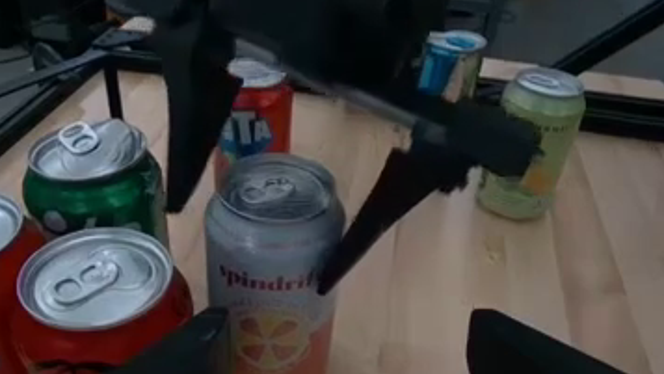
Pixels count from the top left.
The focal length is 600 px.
| the spot at pixel [317, 369] camera distance (centimeters) | 31.9 |
| depth at the pale orange-printed can seen at [279, 274] (centimeters) | 26.6 |
| the spot at pixel [542, 82] vs the green can seen at [97, 173] nearer camera | green can seen at [97, 173] |
| the spot at pixel [298, 170] z-depth (centimeters) | 29.2 |
| farther target (the spot at pixel [430, 144], the spot at pixel [424, 350]) | spot at pixel [424, 350] |
| distance from the green can seen at [97, 173] to the spot at pixel [62, 4] (centimeters) | 303.8 |
